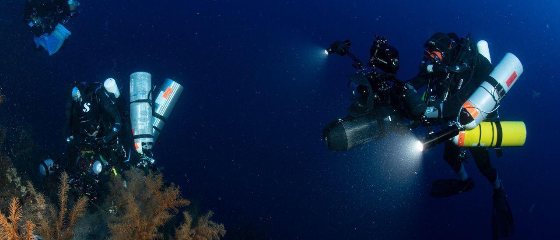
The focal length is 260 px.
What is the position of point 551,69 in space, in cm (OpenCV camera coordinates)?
(1773, -327, 1700)

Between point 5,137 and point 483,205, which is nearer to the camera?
point 5,137

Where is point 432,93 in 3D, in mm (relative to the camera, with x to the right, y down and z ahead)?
(2880, -490, 4910)

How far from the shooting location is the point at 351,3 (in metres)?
16.2

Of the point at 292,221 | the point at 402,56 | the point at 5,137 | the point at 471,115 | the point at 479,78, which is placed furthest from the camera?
the point at 402,56

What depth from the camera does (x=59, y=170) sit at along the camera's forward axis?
5.78 meters

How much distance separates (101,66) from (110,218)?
412 inches

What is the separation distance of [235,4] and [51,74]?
359 inches

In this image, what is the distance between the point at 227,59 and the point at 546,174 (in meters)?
21.7

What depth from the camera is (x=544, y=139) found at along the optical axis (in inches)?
655

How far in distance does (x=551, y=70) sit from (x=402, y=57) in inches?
377

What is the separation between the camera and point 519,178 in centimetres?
1736

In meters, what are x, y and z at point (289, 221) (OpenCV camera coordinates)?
(0.43, 4.66, 11.95)

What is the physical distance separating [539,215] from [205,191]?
21.9m

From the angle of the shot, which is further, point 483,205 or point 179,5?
point 483,205

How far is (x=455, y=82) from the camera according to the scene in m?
4.67

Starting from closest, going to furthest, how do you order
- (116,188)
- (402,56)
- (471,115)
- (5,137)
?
(471,115) < (116,188) < (5,137) < (402,56)

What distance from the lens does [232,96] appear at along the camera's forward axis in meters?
12.2

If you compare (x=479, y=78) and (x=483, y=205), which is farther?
(x=483, y=205)

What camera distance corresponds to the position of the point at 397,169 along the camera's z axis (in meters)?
16.8

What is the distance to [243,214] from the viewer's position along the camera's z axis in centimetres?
1105

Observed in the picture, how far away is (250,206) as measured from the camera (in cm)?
1137

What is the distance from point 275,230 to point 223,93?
6.50 metres
